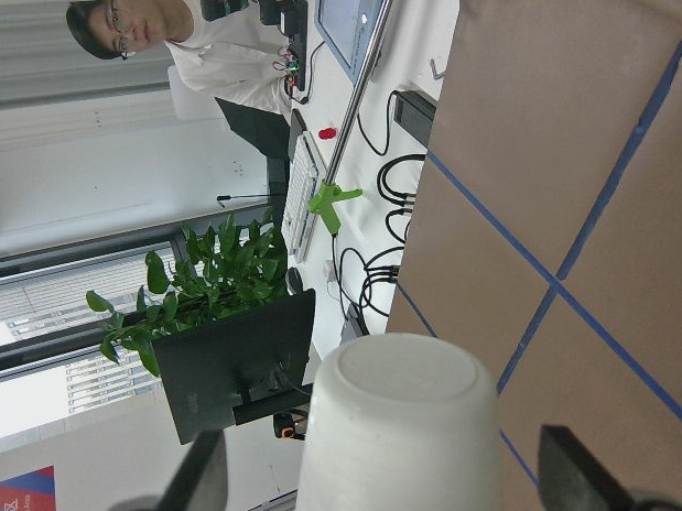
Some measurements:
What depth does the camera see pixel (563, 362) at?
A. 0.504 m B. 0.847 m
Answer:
A
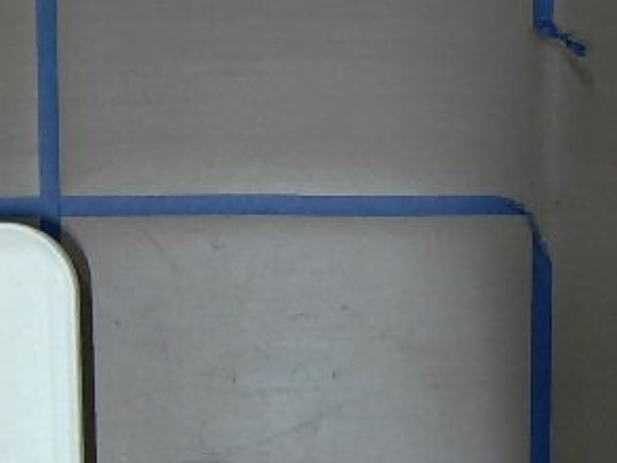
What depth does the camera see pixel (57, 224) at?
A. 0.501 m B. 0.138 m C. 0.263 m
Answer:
A
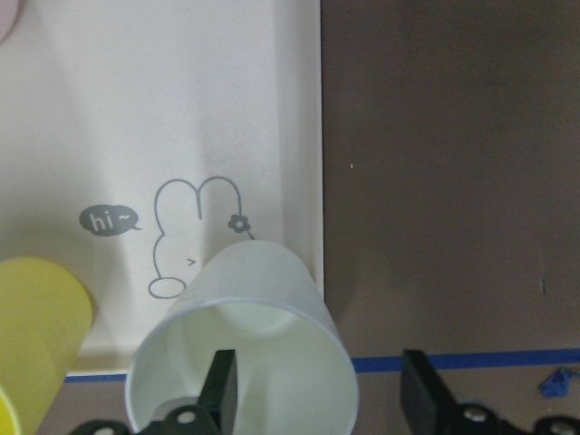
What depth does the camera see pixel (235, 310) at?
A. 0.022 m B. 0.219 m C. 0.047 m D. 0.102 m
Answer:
B
